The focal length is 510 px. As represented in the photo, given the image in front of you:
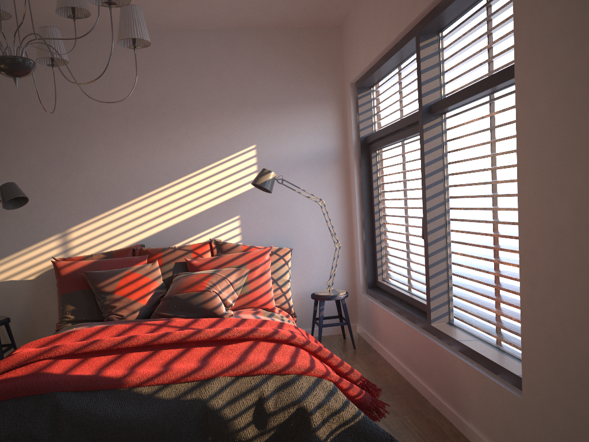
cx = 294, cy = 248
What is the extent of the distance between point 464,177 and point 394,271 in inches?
59.2

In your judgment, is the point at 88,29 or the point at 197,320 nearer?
the point at 197,320

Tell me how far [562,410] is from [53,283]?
13.7 feet

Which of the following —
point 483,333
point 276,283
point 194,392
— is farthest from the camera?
point 276,283

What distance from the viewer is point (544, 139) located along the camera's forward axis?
1900 millimetres

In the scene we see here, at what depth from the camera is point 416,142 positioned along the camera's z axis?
3.62m

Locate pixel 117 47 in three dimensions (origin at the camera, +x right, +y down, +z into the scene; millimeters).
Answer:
(-1563, -1780, 4501)

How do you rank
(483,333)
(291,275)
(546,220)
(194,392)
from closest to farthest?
(546,220) → (194,392) → (483,333) → (291,275)

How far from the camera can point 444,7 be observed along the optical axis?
108 inches

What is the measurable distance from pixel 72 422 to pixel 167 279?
6.31ft

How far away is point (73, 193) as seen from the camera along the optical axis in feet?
14.9

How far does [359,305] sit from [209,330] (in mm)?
2345

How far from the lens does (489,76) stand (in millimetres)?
2460

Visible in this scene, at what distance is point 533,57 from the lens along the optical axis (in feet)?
6.33

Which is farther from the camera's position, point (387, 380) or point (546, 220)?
point (387, 380)

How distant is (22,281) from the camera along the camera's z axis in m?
4.56

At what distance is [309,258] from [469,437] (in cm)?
249

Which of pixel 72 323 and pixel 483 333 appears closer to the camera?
pixel 483 333

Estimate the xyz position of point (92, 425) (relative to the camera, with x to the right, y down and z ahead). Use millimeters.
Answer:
(-959, 836, 2422)

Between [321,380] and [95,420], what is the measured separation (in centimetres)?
112

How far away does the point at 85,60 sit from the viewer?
14.7 ft

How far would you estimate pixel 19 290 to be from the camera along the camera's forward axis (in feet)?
15.0

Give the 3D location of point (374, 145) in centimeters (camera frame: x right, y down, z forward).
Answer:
(70, -90, 445)
